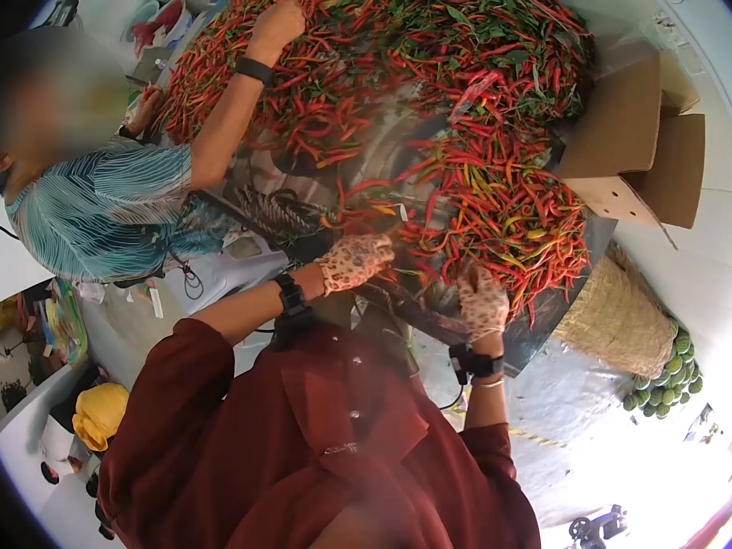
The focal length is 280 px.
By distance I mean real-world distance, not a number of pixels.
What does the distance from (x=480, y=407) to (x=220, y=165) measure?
1.774 feet

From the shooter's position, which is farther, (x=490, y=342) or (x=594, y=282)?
(x=594, y=282)

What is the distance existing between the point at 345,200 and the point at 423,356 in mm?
1045

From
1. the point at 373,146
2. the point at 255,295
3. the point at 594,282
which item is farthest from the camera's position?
the point at 594,282

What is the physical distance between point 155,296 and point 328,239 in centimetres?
150.8

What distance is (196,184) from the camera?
35.2cm

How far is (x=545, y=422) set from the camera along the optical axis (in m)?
1.466

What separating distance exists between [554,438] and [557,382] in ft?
2.108

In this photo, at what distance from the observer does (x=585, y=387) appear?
1.359 meters

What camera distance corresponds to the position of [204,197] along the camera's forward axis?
0.551 meters

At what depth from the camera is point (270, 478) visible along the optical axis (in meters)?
0.136

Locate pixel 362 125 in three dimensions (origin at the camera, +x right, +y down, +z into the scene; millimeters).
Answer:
(-11, -267, 454)

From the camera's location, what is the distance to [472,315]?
1.372 feet

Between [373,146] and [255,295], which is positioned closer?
[255,295]

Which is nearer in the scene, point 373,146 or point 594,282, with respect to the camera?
point 373,146

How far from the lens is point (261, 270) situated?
38.00 inches

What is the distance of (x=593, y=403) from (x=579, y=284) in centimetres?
176.1

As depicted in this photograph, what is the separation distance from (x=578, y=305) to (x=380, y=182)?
1.194 m

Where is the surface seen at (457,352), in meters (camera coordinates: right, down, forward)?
(0.150, 0.130, 0.438)

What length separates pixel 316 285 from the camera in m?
0.438

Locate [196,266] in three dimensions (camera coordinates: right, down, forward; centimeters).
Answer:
(-58.4, -2.5, 83.9)

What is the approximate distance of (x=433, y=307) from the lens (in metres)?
0.543

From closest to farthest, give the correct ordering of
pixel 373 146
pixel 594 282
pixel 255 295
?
1. pixel 255 295
2. pixel 373 146
3. pixel 594 282
